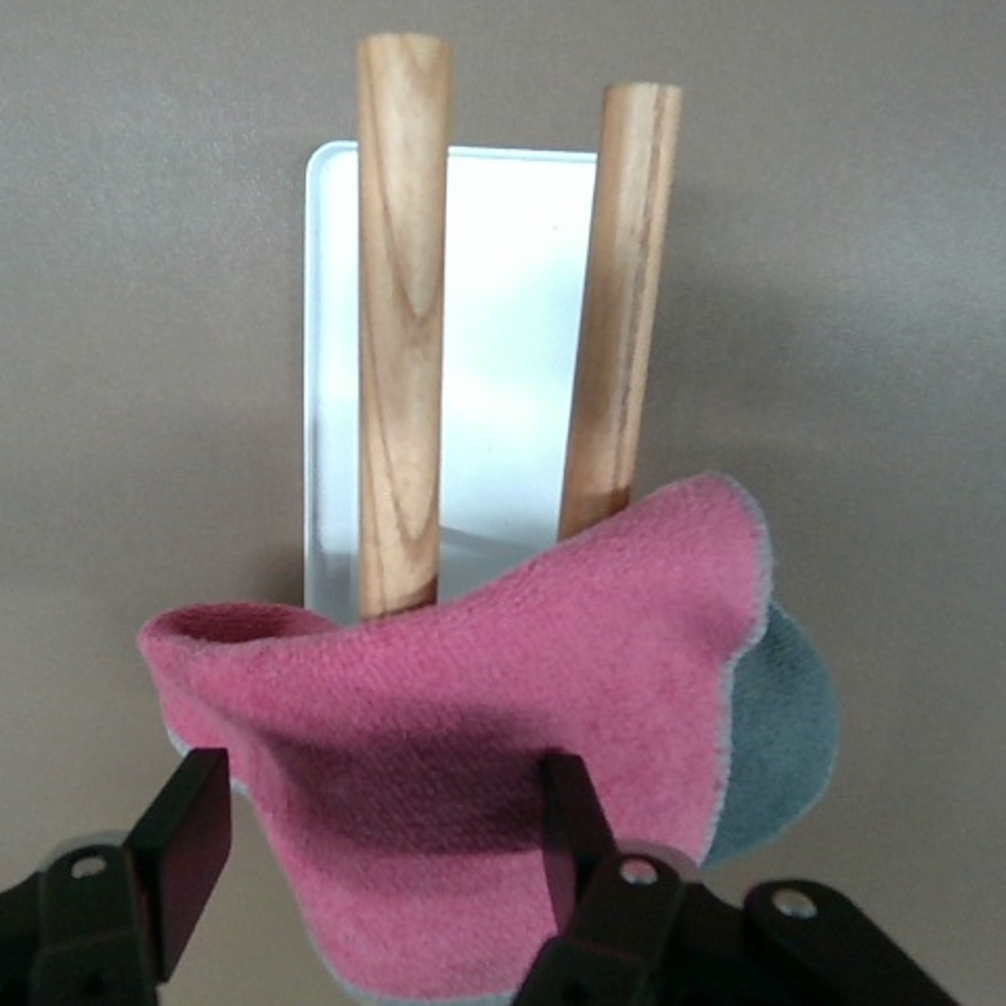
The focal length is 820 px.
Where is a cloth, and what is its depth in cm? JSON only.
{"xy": [472, 734], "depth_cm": 14.8}
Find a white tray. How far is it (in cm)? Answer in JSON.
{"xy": [480, 271], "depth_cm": 25.7}
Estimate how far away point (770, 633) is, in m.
0.197
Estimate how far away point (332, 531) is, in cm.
28.3
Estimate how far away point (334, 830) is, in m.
0.157
